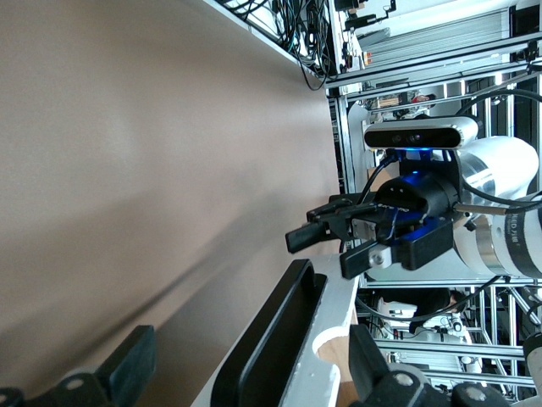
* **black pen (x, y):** Not visible.
